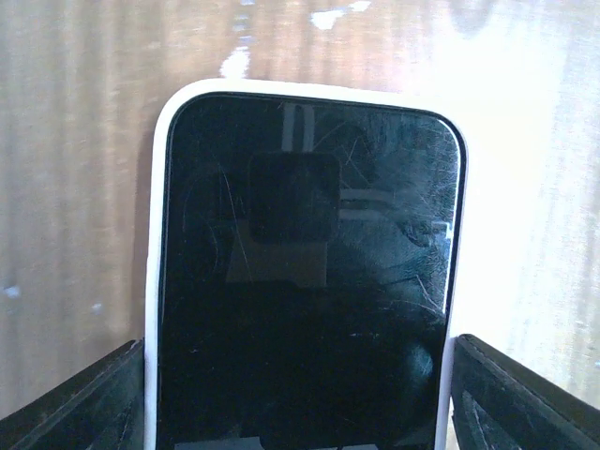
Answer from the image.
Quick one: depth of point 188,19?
4 inches
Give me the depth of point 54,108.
4 inches
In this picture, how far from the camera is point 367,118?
3 inches
